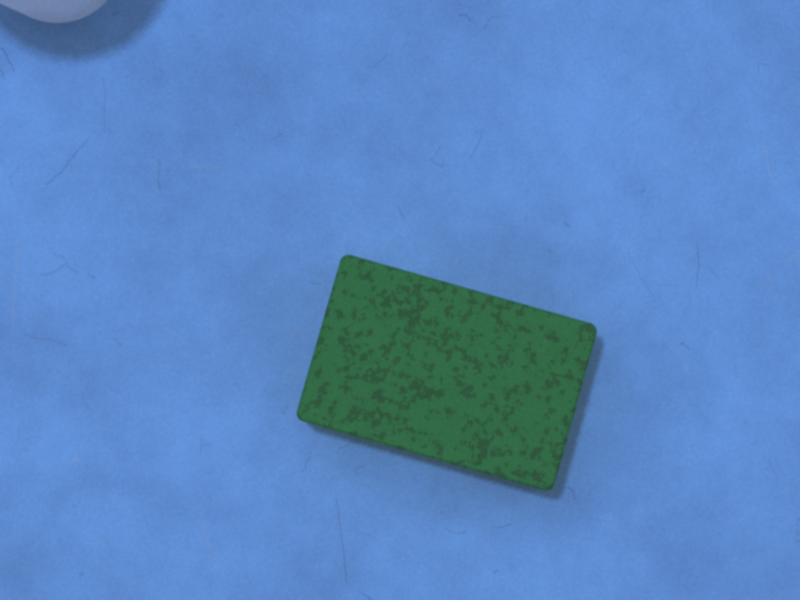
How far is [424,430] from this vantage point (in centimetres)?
74.1

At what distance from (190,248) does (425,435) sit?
126 mm

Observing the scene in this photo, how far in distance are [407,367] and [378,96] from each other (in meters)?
0.117

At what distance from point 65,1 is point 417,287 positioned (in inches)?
6.79

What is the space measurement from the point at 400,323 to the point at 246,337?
0.071m

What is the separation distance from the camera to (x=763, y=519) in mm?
772

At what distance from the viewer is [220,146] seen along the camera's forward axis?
78.2 centimetres

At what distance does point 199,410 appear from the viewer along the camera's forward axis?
77.5 cm

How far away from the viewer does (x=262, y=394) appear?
0.776m

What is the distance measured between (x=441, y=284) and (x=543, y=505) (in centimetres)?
10.1

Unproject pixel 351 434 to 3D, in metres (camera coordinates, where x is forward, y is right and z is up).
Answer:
(0.741, -0.019, -0.052)

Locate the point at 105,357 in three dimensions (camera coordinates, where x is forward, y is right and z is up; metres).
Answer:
(0.777, -0.119, -0.023)

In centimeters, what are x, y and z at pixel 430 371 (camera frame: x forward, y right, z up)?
(74.2, 1.2, -2.8)

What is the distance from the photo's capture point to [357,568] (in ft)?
2.529

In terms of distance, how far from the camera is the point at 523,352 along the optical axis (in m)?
0.743

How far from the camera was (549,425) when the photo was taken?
2.431 feet

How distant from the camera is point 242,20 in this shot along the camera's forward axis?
0.786 meters

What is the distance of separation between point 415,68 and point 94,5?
0.132 meters
